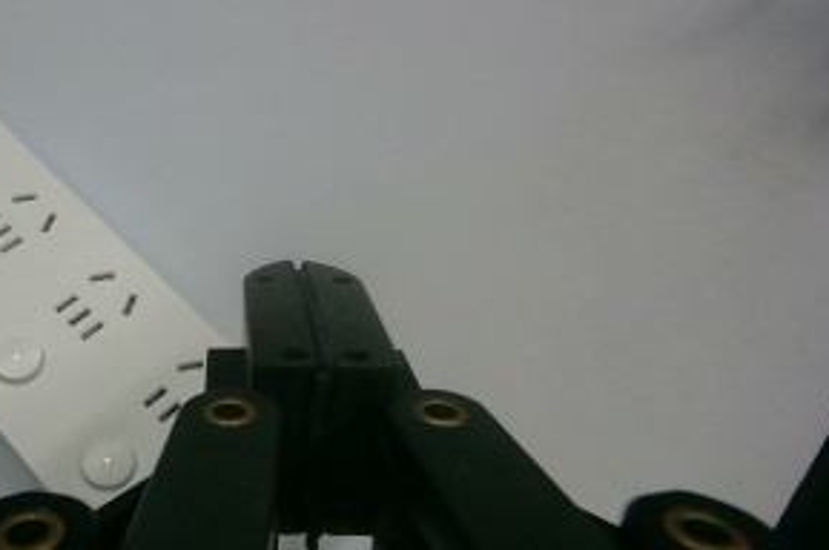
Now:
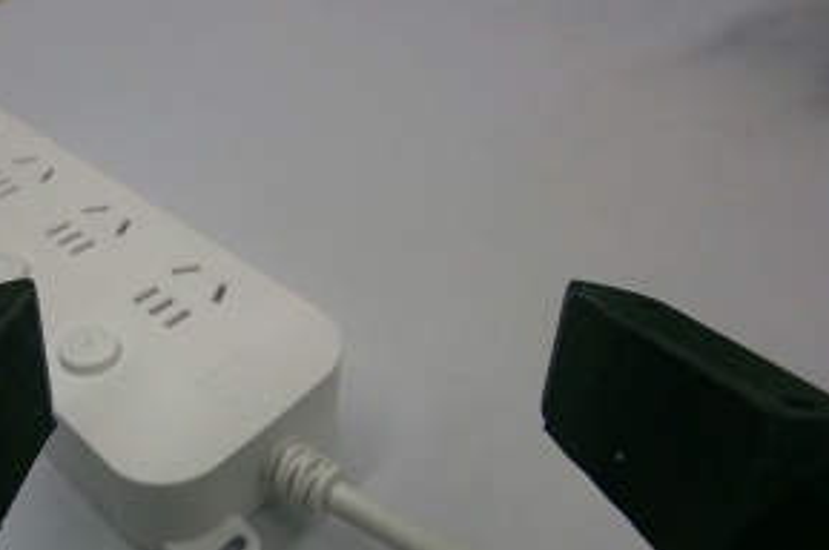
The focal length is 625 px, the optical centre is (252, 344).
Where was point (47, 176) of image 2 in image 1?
[48, 224]
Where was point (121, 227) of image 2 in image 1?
[128, 304]
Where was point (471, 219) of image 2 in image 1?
[456, 258]
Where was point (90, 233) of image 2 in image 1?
[98, 311]
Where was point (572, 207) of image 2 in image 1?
[550, 248]
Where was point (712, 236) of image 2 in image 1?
[668, 294]
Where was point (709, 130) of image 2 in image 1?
[698, 150]
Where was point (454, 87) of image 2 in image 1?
[462, 62]
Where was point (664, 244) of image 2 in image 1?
[623, 303]
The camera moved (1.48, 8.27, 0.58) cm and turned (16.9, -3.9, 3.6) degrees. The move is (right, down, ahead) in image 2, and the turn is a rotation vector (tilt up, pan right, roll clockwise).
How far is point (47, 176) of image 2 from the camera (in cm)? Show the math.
Match in image 1: (48, 224)
Lens distortion: small
Without the rotation = (48, 224) rotated by (-16.9, 3.9, -3.6) degrees = (95, 422)
Disparity in y = 422 − 176 = 246 px
Pixels from centre = 422 − 344 = 78 px
Depth = (focal length × move down − pixels from centre × move ahead) / disparity = (625 × 8.27 − 78 × 0.58) / 246 = (5168.75 − 45.24) / 246 = 5123.51 / 246 = 20.8 cm
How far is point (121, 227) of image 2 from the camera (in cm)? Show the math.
Match in image 1: (128, 304)
Lens distortion: small
Without the rotation = (128, 304) rotated by (-16.9, 3.9, -3.6) degrees = (173, 497)
Disparity in y = 497 − 227 = 270 px
Pixels from centre = 497 − 344 = 153 px
Depth = (focal length × move down − pixels from centre × move ahead) / disparity = (625 × 8.27 − 153 × 0.58) / 270 = (5168.75 − 88.74) / 270 = 5080.01 / 270 = 18.8 cm
